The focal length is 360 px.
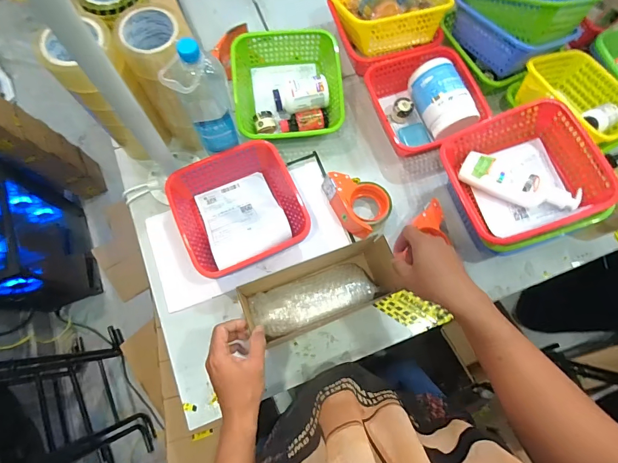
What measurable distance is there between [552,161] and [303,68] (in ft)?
1.829

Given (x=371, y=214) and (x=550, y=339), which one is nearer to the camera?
(x=371, y=214)

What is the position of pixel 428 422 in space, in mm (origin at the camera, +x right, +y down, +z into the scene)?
(180, 288, 538)

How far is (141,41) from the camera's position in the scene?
1.942 feet

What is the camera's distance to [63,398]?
49.46 inches

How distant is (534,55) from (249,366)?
79.3 centimetres

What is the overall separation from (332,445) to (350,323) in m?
0.357

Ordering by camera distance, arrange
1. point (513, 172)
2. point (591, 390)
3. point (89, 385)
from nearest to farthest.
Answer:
point (513, 172) < point (591, 390) < point (89, 385)

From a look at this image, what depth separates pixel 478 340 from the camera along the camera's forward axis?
0.431m

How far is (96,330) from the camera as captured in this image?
1.464 meters

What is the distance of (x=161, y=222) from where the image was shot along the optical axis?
75.2cm

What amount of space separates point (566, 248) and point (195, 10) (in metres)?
1.051

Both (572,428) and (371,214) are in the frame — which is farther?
(371,214)

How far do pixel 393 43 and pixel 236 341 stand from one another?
0.699m

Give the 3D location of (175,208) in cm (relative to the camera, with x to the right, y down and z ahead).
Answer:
(-25.2, -4.4, 67.4)

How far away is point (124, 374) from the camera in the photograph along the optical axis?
1387 millimetres

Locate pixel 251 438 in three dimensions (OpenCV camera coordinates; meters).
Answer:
(-0.074, 0.266, 0.460)

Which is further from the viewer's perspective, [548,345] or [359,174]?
[548,345]

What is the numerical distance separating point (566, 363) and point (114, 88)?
1576 mm

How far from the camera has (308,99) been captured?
76.6 centimetres

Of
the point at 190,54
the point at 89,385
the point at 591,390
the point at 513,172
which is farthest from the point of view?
the point at 89,385

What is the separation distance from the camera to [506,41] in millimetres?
730

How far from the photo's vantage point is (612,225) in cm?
67.2
